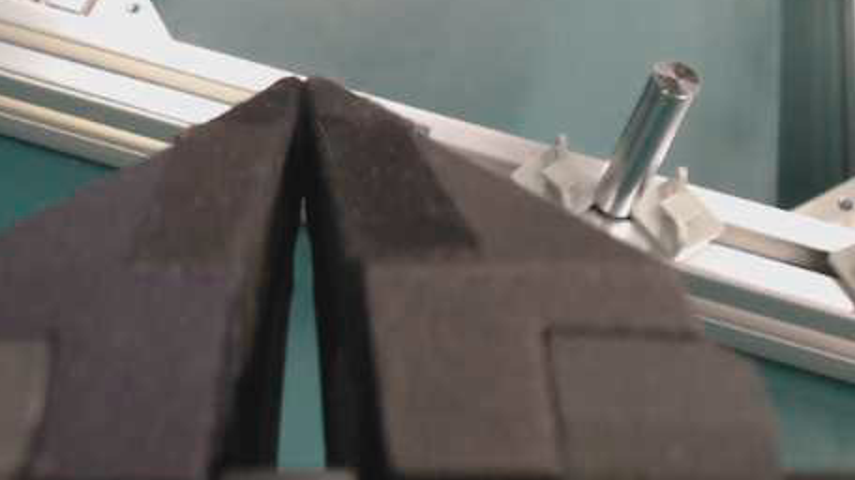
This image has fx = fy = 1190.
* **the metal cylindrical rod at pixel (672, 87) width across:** 1 centimetre
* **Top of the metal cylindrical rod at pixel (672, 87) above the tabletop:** 7 centimetres
